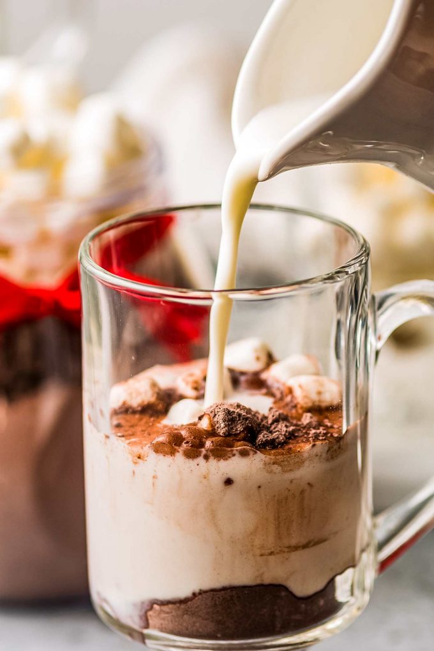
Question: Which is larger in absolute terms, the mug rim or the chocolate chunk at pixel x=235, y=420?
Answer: the mug rim

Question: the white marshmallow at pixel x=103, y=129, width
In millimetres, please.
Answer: 20 mm

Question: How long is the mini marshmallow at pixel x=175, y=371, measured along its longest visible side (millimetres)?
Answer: 17 mm

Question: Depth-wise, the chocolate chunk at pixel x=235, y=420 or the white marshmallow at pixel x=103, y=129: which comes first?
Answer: the chocolate chunk

